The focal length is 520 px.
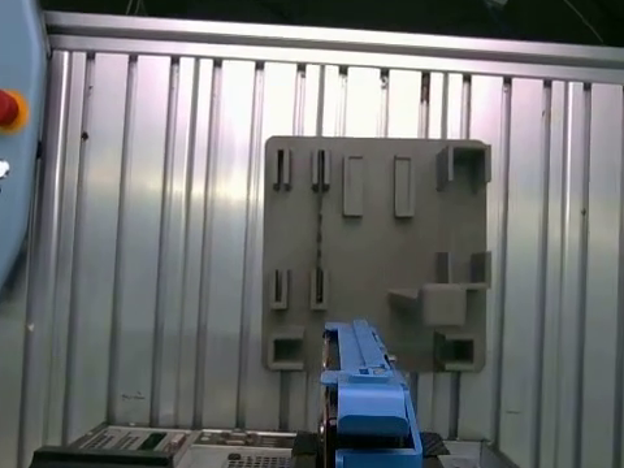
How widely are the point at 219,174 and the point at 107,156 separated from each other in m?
0.11

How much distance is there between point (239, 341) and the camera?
47.9cm

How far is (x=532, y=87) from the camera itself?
0.50 metres

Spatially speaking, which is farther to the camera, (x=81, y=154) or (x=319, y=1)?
(x=319, y=1)

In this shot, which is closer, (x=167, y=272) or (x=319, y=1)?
(x=167, y=272)

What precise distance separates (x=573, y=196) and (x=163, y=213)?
15.50 inches

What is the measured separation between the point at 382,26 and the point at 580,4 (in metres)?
0.54

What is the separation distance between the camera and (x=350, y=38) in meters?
0.50

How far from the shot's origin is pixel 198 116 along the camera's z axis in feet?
1.63

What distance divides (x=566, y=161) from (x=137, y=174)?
0.41 meters

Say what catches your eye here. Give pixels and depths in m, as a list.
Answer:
- fixture plate (378, 254): 0.476 m
- disk (365, 423): 0.123 m

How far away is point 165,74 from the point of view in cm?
50.0

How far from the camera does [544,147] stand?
500mm

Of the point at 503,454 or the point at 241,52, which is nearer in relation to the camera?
the point at 503,454

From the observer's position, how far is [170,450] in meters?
0.40

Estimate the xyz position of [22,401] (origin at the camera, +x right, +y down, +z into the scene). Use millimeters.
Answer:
(-267, 154, 475)

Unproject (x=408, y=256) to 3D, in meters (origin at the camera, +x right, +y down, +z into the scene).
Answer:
(0.090, 0.021, 0.475)

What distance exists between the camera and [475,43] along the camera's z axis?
50.2cm
